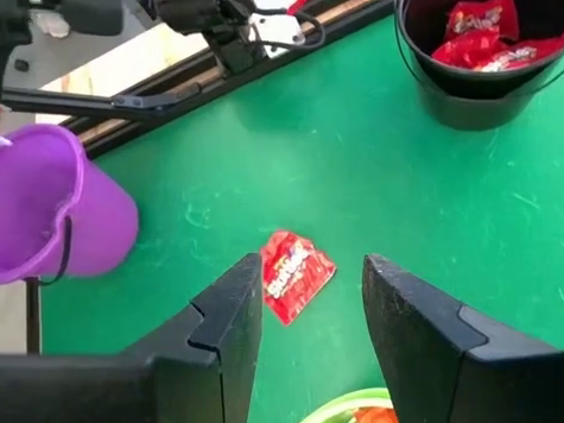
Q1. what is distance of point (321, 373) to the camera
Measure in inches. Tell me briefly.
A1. From where the picture was taken, point (321, 373) is about 14.4 inches away.

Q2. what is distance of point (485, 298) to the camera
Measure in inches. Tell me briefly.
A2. From where the picture was taken, point (485, 298) is about 13.5 inches away.

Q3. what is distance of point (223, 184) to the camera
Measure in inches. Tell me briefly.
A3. From where the picture was taken, point (223, 184) is about 18.5 inches away.

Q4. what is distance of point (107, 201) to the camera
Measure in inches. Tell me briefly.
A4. From where the picture was taken, point (107, 201) is about 16.4 inches away.

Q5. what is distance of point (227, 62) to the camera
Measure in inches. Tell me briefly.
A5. From where the picture was taken, point (227, 62) is about 18.8 inches away.

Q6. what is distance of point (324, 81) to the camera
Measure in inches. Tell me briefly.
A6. From where the picture was taken, point (324, 81) is about 18.6 inches away.

